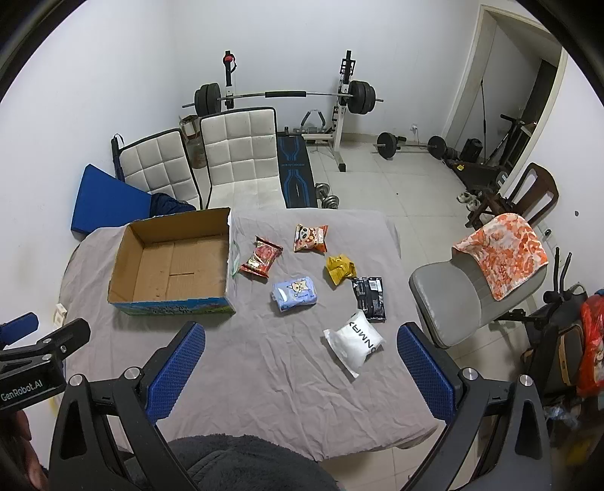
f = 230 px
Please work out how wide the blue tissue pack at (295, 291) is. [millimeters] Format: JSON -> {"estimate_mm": 69}
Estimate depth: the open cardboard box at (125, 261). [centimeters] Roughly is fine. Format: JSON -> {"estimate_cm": 52}
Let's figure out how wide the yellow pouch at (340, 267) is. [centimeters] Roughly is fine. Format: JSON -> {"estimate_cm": 7}
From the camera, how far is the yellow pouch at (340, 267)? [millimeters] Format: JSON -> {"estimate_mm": 582}
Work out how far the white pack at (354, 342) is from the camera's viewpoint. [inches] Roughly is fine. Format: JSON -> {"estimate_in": 18}
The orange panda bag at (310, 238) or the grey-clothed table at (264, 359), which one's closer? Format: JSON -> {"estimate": "grey-clothed table"}
